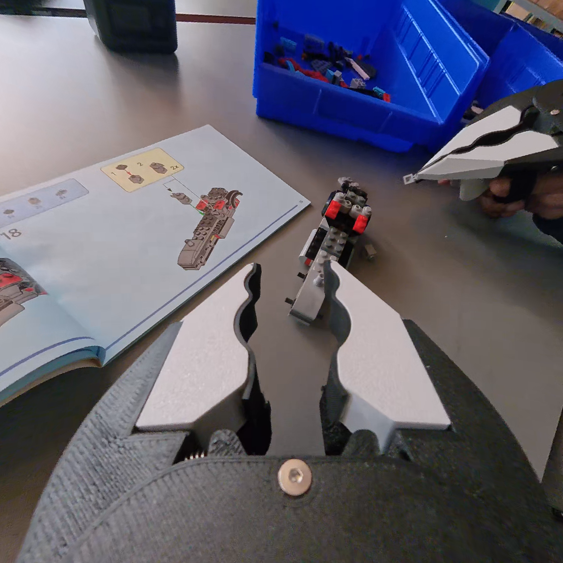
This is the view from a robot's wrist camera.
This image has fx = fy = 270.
Which is the more faraway one, the spot at pixel [123, 325] or the spot at pixel [264, 178]? Format: JSON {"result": "spot at pixel [264, 178]"}
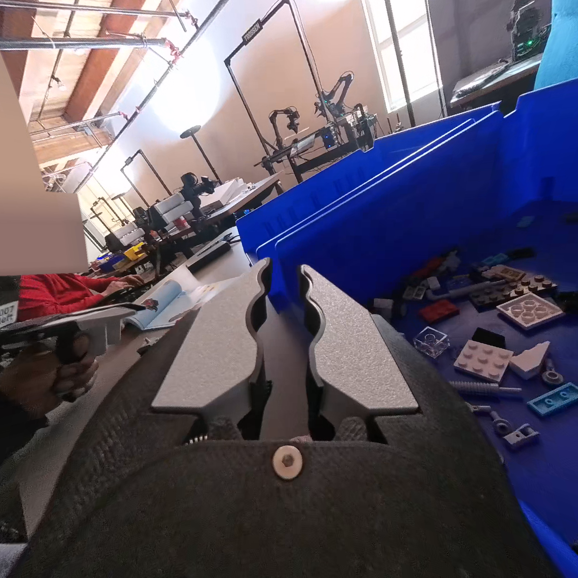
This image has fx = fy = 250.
Which is the more faraway one, the spot at pixel [554, 22] or the spot at pixel [234, 185]? Format: JSON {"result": "spot at pixel [234, 185]"}
